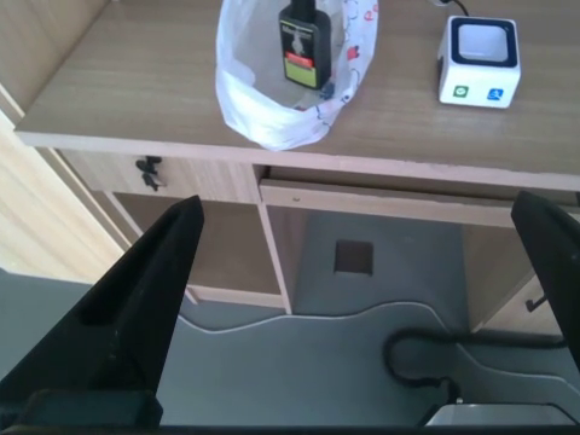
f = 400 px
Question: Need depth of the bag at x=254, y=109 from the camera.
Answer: approximately 44.8 cm

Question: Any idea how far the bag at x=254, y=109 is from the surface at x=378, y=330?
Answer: approximately 82.7 cm

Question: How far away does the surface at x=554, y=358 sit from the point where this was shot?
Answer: approximately 101.9 cm

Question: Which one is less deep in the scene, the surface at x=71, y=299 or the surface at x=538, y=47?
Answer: the surface at x=538, y=47

